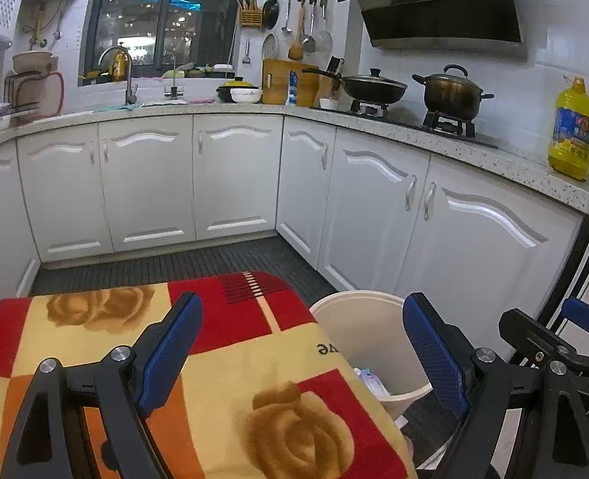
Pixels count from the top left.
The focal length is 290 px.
Which one is closer up, the rose-patterned cloth seen at (223, 384) or the point at (346, 448)? Use a full sentence.
Of the rose-patterned cloth seen at (223, 384) and the point at (346, 448), the lower depth value goes to the point at (346, 448).
I'm checking: the point at (369, 396) further than 20 in from the camera? Write 1 for yes and 0 for no.
0
Which one is more in the foreground, the point at (307, 184) or the point at (433, 177)? Use a full sentence.
When the point at (307, 184) and the point at (433, 177) are compared by distance to the camera, the closer is the point at (433, 177).
Ranking the point at (371, 112) and the point at (457, 254) by distance from the camera, which comes out farther? Use a full sentence.
Of the point at (371, 112) and the point at (457, 254), the one sitting further away is the point at (371, 112).
Judging from the image, how far is the point at (307, 184) from the rose-patterned cloth seen at (223, 384)? A rough figure will do. Use a full sentence.
Going straight from the point at (307, 184) to the rose-patterned cloth seen at (223, 384) covers 43 in.
camera to the point at (297, 310) distance pls
A rough figure will do. Use a full sentence.
In this image, the depth of the point at (297, 310) is roughly 16 in.
